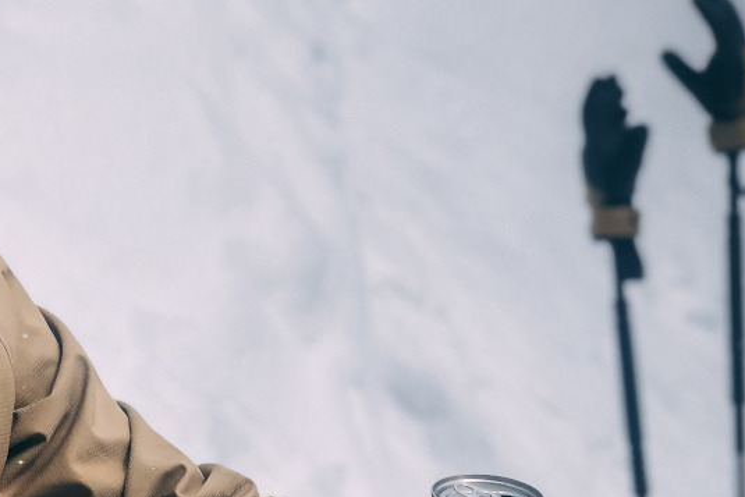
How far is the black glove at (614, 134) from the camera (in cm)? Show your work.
Edge pixels: (612, 75), (615, 206)
Actual size: about 36.2 cm
Size in the image = sqrt((615 - 612)^2 + (206 - 75)^2) = 131 px
Focal length: about 1290 px
Distance = focal length * actual size / size in the image = 1290 * 36.2 / 131 = 356.5 cm
